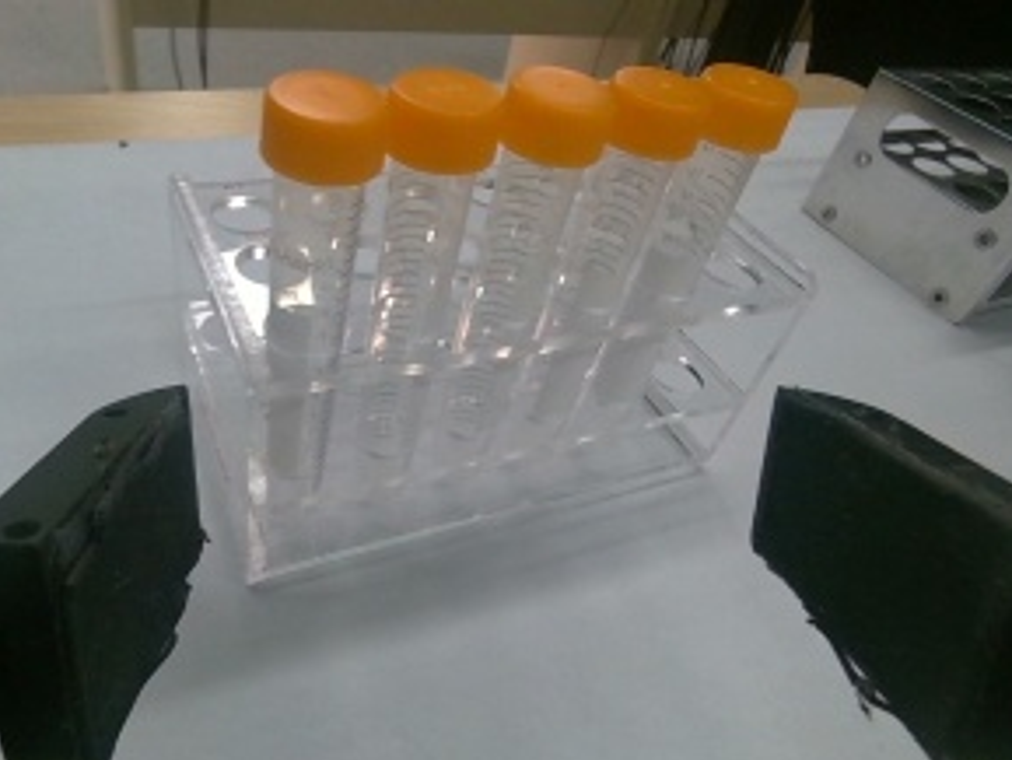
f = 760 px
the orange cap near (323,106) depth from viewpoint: 0.120 meters.
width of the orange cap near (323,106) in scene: 0.019 meters.
